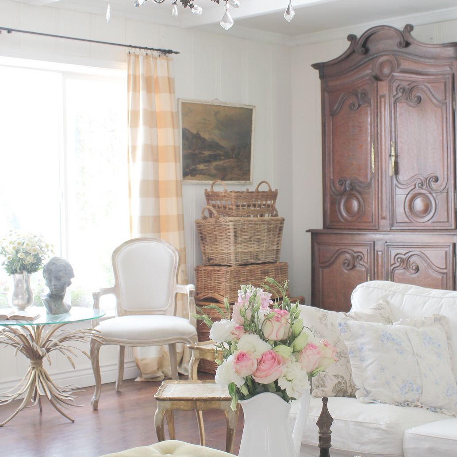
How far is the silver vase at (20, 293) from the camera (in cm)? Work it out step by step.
Opposite edges: (24, 271), (24, 310)
Actual size ≈ 23.4 cm
Size in the image = 310 − 271 = 39 px
Focal length ≈ 670 px
Depth = focal length × actual size ÷ size in the image = 670 × 23.4 ÷ 39 = 402.0 cm
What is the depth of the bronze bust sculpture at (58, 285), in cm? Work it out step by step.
Opposite edges: (58, 257), (54, 314)
Actual size ≈ 34.2 cm
Size in the image = √((58 − 54)² + (314 − 257)²) = 57 px
Depth = focal length × actual size ÷ size in the image = 670 × 34.2 ÷ 57 = 402.0 cm
